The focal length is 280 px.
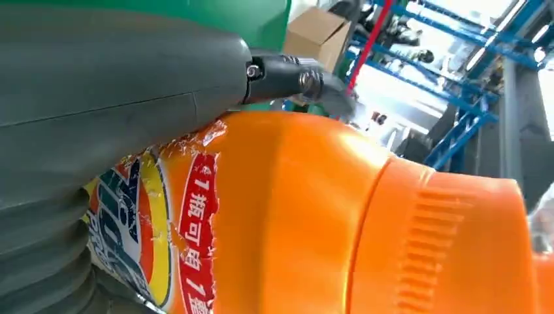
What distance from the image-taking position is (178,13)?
354mm
